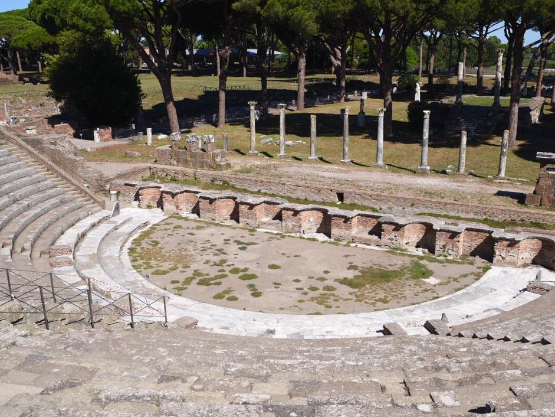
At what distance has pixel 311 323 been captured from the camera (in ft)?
41.4

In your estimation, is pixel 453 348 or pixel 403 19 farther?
pixel 403 19

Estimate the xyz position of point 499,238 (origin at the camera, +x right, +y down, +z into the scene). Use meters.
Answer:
(6.64, 0.91, 15.62)

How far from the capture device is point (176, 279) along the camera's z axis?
49.8ft

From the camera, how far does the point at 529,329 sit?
1025cm

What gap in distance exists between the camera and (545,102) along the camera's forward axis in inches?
1724

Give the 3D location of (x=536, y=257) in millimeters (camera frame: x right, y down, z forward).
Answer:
(7784, 1483, 15615)

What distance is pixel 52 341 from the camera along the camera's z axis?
8795 millimetres

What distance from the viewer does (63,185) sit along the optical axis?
21139mm

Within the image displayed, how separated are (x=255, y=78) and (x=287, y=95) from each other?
16.6 metres

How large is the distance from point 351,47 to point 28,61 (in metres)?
43.5

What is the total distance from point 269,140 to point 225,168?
276 inches

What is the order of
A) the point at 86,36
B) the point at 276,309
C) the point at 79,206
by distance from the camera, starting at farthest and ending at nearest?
the point at 86,36 → the point at 79,206 → the point at 276,309

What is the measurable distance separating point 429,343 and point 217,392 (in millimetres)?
4642

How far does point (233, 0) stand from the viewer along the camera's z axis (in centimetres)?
3367

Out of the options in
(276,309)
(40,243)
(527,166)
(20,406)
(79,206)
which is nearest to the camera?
(20,406)

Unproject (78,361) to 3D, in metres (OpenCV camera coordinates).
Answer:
(-2.88, 2.22, 8.04)

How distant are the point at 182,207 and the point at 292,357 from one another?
1312cm

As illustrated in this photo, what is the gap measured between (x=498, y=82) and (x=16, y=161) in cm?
2952

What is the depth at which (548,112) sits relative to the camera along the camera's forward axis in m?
39.7

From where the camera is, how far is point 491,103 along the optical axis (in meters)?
39.7

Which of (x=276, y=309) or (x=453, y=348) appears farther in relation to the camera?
(x=276, y=309)

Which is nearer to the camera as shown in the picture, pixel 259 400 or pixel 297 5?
pixel 259 400
